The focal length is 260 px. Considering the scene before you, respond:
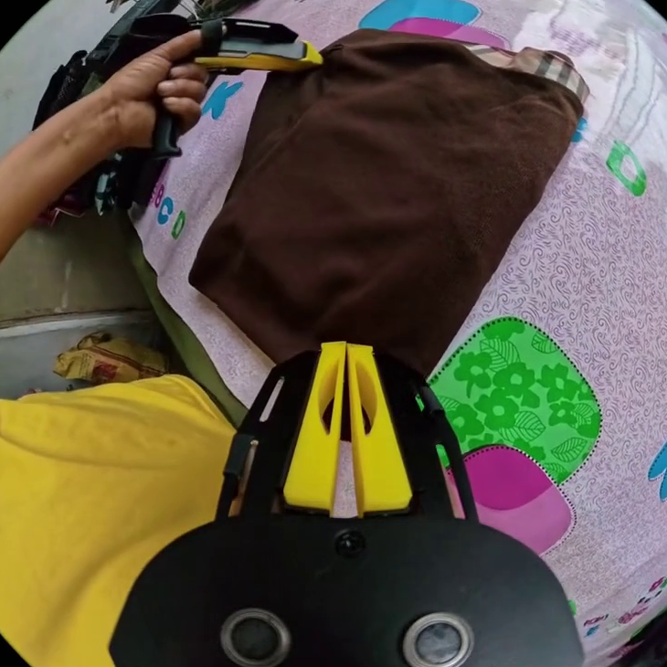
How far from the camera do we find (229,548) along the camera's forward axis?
40 mm

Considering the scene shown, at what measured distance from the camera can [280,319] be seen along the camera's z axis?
0.231 m

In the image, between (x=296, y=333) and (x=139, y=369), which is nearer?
(x=296, y=333)

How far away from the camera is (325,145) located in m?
0.192

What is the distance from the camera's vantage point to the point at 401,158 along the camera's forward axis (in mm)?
172

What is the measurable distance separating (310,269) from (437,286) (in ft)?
0.320

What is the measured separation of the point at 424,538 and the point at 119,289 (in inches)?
96.47

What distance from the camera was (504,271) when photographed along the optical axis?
149 millimetres

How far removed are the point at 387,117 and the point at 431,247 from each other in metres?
0.131

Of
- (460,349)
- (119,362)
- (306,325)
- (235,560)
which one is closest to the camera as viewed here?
(235,560)

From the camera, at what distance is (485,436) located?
0.555ft

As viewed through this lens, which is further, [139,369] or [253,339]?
[139,369]

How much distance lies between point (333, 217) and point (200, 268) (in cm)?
17.0

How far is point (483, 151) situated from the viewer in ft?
0.440

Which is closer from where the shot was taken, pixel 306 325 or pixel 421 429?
pixel 421 429

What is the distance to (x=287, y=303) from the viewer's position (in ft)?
0.720

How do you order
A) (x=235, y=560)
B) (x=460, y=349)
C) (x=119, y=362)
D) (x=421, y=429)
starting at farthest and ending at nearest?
1. (x=119, y=362)
2. (x=460, y=349)
3. (x=421, y=429)
4. (x=235, y=560)

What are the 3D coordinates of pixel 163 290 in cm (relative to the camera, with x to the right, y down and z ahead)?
(-26.8, -7.0, 35.3)

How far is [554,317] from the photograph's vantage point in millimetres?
140

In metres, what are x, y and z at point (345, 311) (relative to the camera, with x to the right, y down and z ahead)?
(0.009, -0.017, 0.192)

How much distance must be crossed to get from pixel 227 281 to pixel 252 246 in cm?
6.0

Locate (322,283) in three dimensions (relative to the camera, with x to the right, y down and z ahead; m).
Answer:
(-0.008, -0.039, 0.198)

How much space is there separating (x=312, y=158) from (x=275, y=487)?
239 millimetres
